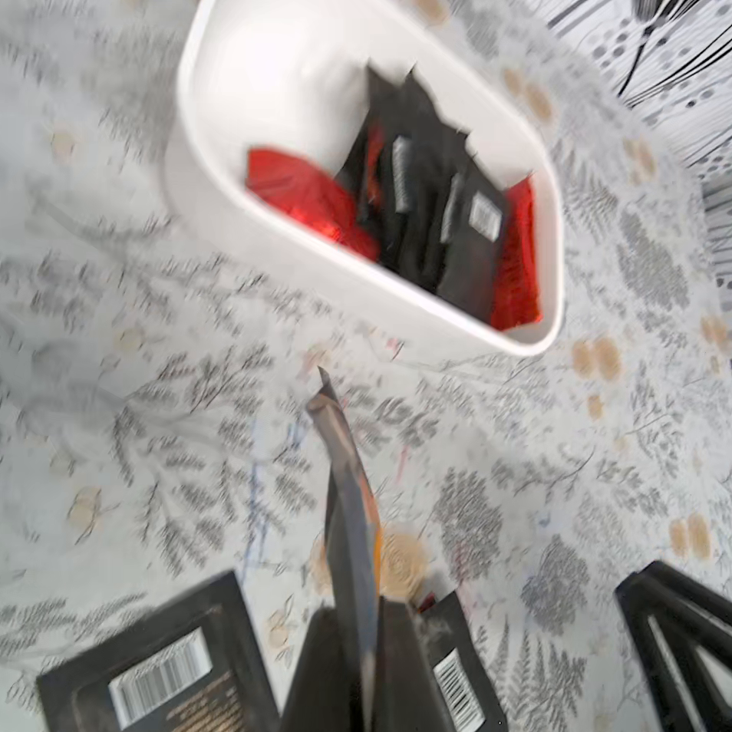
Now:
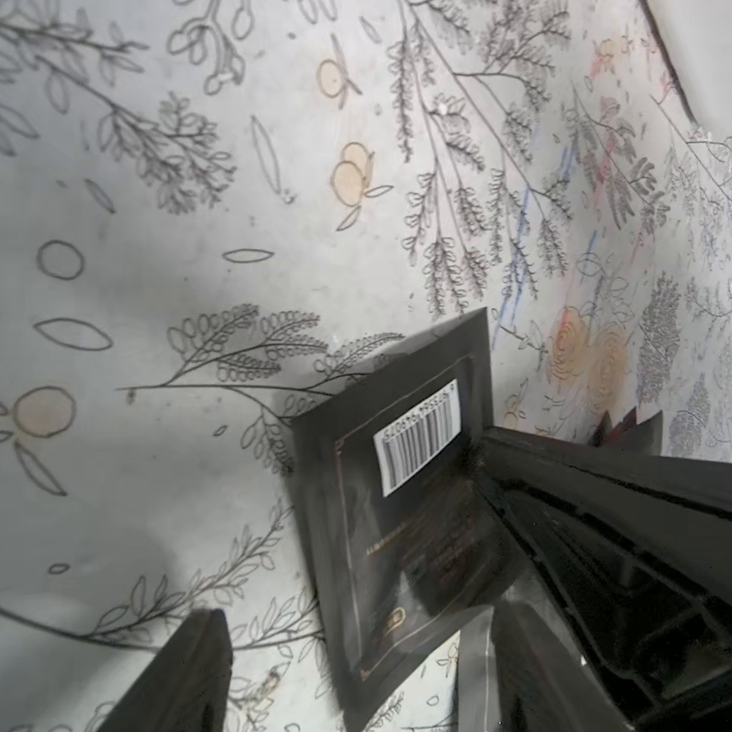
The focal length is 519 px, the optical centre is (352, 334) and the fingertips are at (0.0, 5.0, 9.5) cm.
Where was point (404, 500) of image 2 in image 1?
[146, 731]
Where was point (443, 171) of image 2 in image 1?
[164, 480]
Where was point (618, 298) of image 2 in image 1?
[392, 505]
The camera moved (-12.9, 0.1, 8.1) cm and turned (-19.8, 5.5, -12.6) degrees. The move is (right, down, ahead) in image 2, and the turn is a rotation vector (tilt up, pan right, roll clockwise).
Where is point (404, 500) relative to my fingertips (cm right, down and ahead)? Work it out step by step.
In image 1: (146, 731)
Lens distortion: small
Without the rotation = (146, 731) rotated by (19.8, -5.5, 12.6) degrees = (69, 461)
Disparity in x = 69 - 404 = -335 px
Pixels from centre = 69 - 352 = -283 px
Depth = (focal length × move right - pixels from centre × move ahead) / disparity = (519 × (-12.9) - (-283) × 8.1) / (-335) = (-6695.1 - (-2292.3)) / (-335) = -4402.8 / (-335) = 13.1 cm
Right of the camera ≈ 1.3 cm
Down from the camera ≈ 4.0 cm
From the fingertips = (right, down, depth) - fingertips = (1.3, 4.0, 13.1) - (0.0, 5.0, 9.5) = (1.3, -1.0, 3.6) cm
Would the fingertips close on that exact spot? no
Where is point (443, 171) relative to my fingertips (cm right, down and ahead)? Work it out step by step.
In image 1: (164, 480)
Lens distortion: small
Without the rotation = (164, 480) rotated by (19.8, -5.5, 12.6) degrees = (102, 250)
Disparity in x = 102 - 443 = -341 px
Pixels from centre = 102 - 352 = -250 px
Depth = (focal length × move right - pixels from centre × move ahead) / disparity = (519 × (-12.9) - (-250) × 8.1) / (-341) = (-6695.1 - (-2025)) / (-341) = -4670.1 / (-341) = 13.7 cm
Right of the camera ≈ 2.4 cm
Down from the camera ≈ -4.0 cm
From the fingertips = (right, down, depth) - fingertips = (2.4, -4.0, 13.7) - (0.0, 5.0, 9.5) = (2.4, -9.0, 4.2) cm
Would the fingertips close on that exact spot? no
